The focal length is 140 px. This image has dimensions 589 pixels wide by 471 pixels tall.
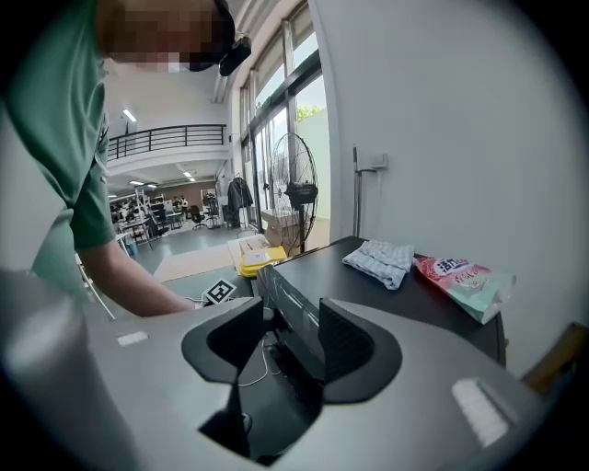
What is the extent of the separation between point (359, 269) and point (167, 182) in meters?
7.191

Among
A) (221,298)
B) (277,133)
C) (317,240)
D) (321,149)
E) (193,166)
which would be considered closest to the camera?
(221,298)

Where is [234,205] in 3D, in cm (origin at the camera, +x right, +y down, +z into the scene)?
(-137.3, -61.1, 313.8)

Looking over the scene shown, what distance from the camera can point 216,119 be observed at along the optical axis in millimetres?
3715

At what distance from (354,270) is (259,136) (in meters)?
3.239

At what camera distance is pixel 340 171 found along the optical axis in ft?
2.951

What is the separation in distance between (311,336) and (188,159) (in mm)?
5464

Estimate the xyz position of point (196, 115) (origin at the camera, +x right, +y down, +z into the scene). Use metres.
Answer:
(-3.233, -3.929, 3.321)

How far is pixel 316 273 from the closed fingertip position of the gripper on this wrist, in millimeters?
286

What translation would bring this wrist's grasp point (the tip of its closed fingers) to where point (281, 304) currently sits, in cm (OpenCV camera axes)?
(-1.6, 10.0, 16.6)

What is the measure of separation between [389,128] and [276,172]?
194.3 cm

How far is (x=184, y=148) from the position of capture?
3435 millimetres

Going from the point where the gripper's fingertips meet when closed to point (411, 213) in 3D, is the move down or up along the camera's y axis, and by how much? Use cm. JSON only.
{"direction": "up", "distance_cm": 14.3}

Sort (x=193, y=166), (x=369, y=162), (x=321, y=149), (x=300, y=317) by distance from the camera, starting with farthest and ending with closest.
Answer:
(x=193, y=166)
(x=321, y=149)
(x=369, y=162)
(x=300, y=317)

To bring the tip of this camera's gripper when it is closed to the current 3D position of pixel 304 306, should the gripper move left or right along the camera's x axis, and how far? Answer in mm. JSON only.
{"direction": "right", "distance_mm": 32}

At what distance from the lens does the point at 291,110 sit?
5.153 ft

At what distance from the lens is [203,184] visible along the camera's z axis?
17.559ft

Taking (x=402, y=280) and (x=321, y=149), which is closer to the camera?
(x=402, y=280)

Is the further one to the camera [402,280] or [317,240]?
[317,240]

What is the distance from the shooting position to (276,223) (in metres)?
1.453

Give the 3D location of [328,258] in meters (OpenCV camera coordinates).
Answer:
(0.121, 0.093, 0.453)

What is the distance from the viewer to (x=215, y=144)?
3909mm

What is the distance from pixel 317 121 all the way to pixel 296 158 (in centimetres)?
55.2

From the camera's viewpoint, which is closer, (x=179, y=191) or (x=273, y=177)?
(x=273, y=177)

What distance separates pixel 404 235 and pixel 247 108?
4467 mm

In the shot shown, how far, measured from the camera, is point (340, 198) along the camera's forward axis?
0.949 m

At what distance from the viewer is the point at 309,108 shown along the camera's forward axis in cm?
139.4
